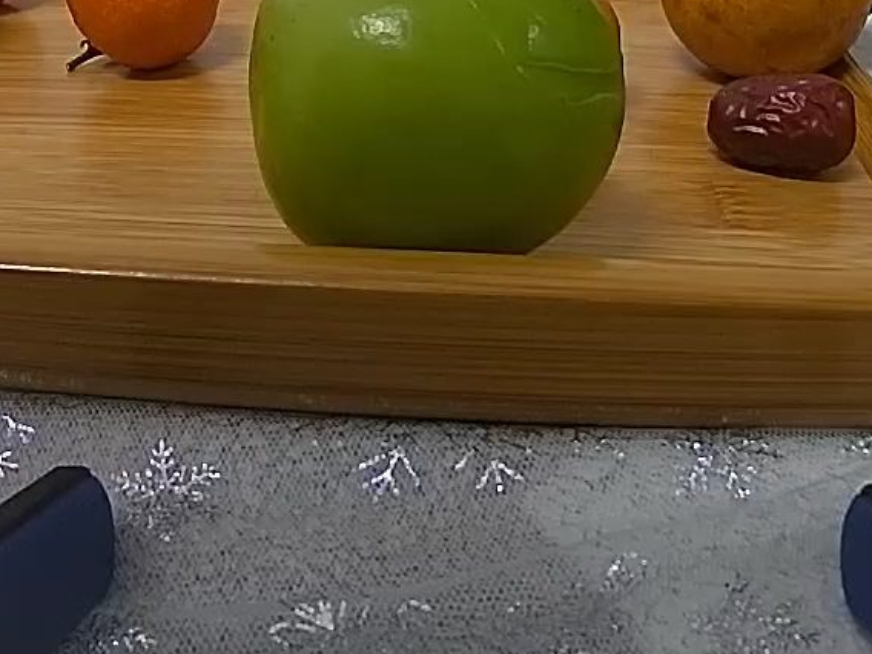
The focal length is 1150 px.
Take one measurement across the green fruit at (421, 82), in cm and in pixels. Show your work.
Real size ≈ 5.6 cm
Edges: (247, 74), (625, 92)
Size in the image = sqrt((625 - 247)^2 + (92 - 74)^2) = 378 px
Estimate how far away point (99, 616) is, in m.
0.133
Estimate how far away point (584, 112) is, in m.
0.163
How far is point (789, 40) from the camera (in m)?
0.258
